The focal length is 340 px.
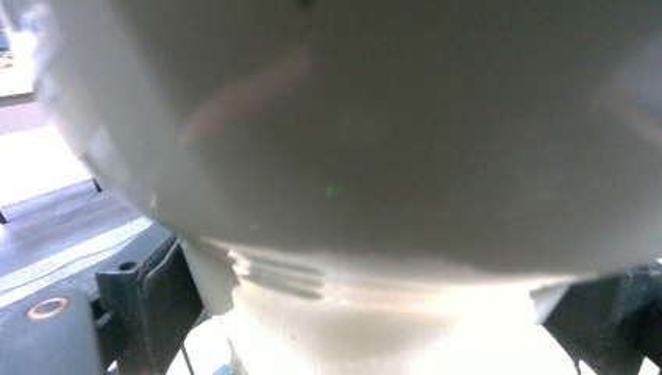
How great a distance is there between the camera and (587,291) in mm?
69

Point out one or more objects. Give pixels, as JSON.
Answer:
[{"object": "tumbler", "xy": [352, 157]}]

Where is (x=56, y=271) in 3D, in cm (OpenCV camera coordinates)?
(-114.3, 34.7, 140.0)

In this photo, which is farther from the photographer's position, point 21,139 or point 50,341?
point 21,139

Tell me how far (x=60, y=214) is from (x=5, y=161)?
74.4 centimetres

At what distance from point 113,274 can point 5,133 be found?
1.507 m

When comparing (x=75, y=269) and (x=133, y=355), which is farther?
(x=75, y=269)

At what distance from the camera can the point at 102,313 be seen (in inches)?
2.58

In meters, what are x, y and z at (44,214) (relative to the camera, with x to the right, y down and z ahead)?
(-1.515, 0.143, 1.776)

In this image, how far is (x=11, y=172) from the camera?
1164 millimetres

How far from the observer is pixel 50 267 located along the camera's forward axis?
55.63 inches

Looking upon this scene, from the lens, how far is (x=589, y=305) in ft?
0.227

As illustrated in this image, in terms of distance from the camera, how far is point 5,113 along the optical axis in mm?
1116

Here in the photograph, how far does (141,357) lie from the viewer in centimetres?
6.9

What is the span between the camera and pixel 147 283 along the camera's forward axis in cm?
6.6

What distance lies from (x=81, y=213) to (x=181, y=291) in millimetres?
2137

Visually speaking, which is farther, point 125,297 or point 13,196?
point 13,196

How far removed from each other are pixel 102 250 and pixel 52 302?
1.766m
